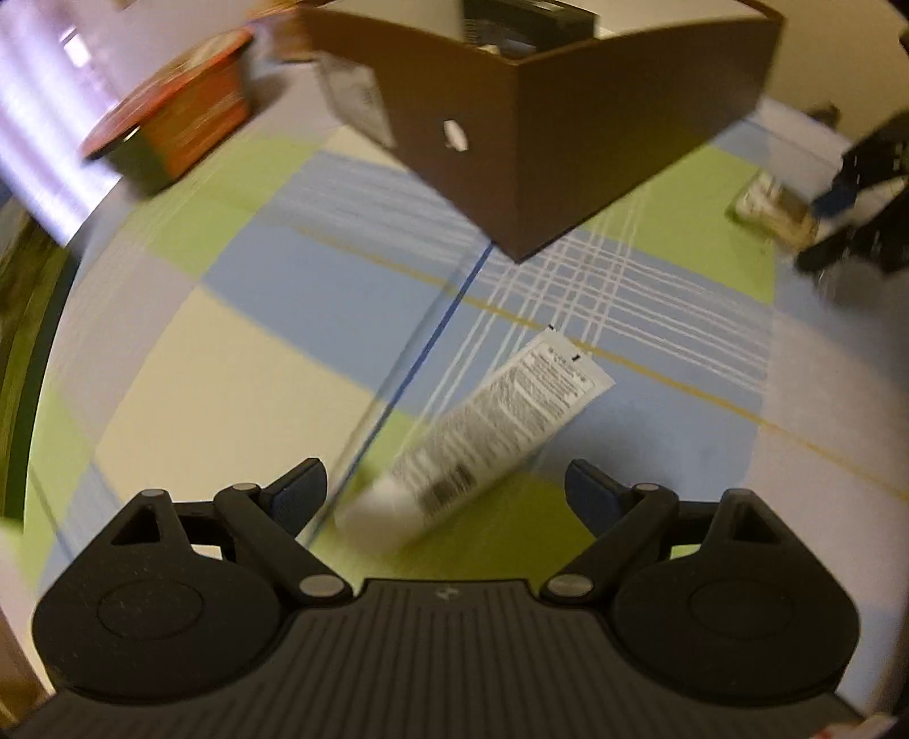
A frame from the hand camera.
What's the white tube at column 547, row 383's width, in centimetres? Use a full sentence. The true width of the white tube at column 547, row 383 is 4.0 centimetres.
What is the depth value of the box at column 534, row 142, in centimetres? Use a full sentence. The box at column 534, row 142 lies at roughly 16.2 centimetres from the camera.
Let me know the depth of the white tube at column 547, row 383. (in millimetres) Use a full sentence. From where the picture was taken, the white tube at column 547, row 383 is about 200 millimetres away.
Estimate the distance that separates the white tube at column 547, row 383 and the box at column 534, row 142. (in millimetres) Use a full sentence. The distance separating the white tube at column 547, row 383 and the box at column 534, row 142 is roughly 112 millimetres.
